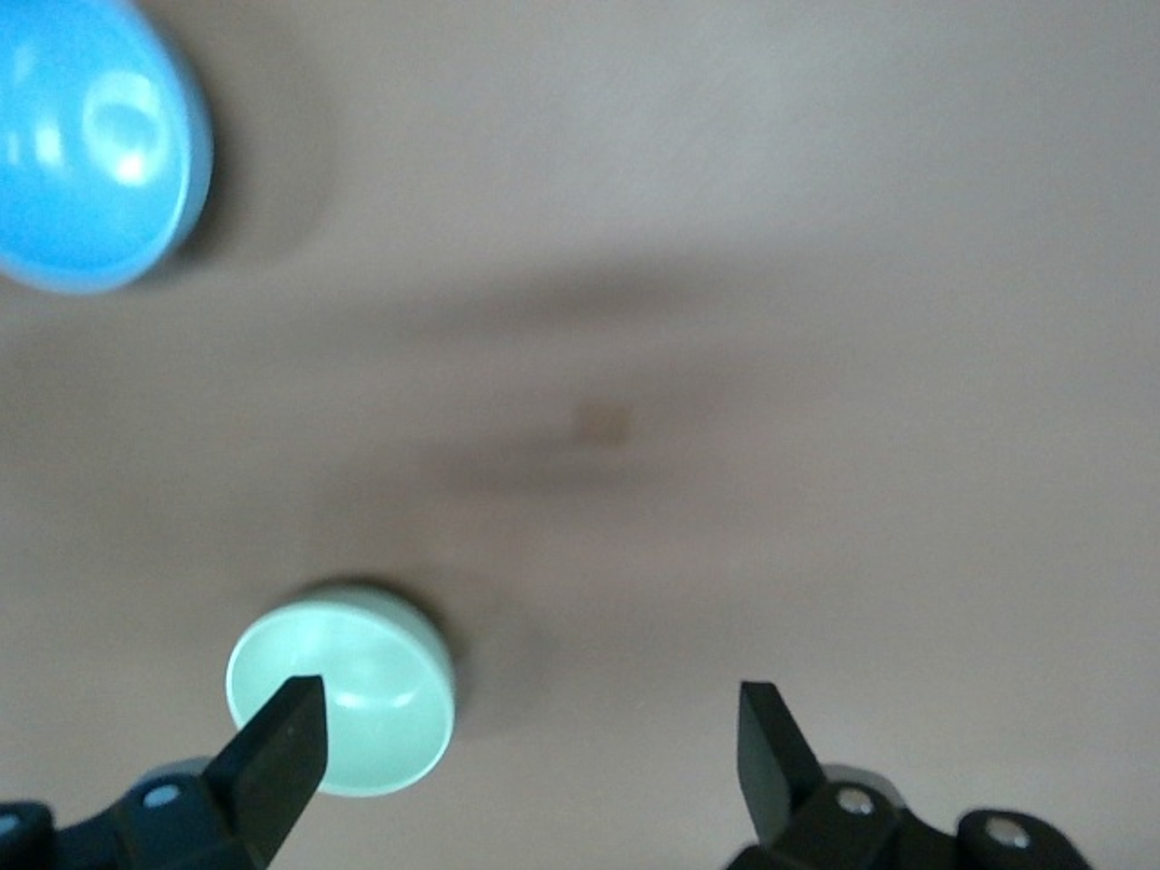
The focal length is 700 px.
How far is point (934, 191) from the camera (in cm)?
33.5
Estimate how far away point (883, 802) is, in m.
0.10
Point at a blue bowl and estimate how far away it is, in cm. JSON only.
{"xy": [106, 140], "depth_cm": 35.0}
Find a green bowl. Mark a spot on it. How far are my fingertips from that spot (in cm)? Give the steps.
Where the fingertips would meet: at (538, 693), depth ~ 16.4 cm
Green bowl: at (376, 651), depth ~ 43.4 cm
Ahead = object depth - fingertip depth = 43.4 - 16.4 = 27.0 cm
Right of the fingertips ~ -11.9 cm
Down from the fingertips ~ 7.3 cm
Total distance = sqrt(ahead**2 + right**2 + down**2) = sqrt(27.0**2 + (-11.9)**2 + 7.3**2) = 30.4 cm
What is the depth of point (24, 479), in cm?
42.7
